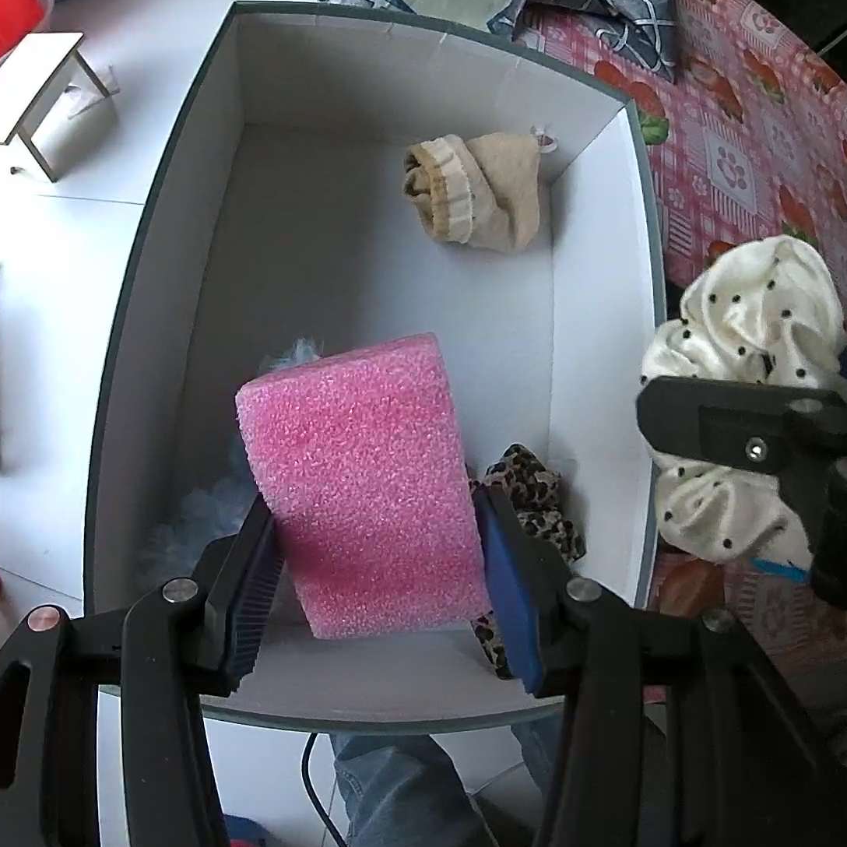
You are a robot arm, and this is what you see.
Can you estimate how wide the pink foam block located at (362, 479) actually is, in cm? ~4.4 cm
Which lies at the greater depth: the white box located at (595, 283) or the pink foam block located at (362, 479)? the white box
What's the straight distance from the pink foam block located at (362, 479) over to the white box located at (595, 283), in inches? ~7.2 in
